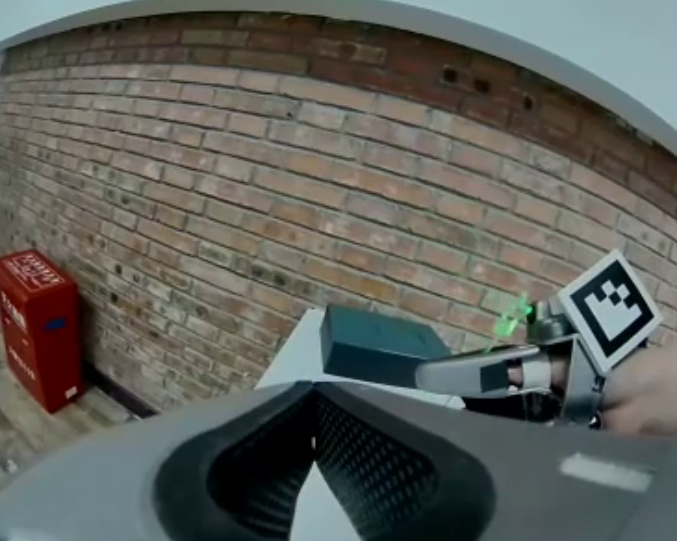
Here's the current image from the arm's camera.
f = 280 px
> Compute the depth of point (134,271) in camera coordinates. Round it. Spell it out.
Seventy-six centimetres.
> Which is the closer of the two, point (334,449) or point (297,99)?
Point (334,449).
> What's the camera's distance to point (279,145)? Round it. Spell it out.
Sixty-two centimetres.
